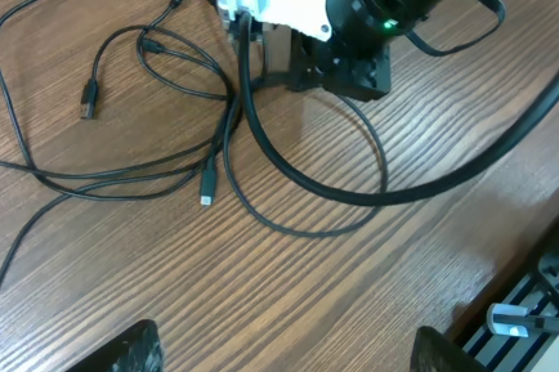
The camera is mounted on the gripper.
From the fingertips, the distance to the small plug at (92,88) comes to 12.8in.
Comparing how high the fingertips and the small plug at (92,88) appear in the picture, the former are lower.
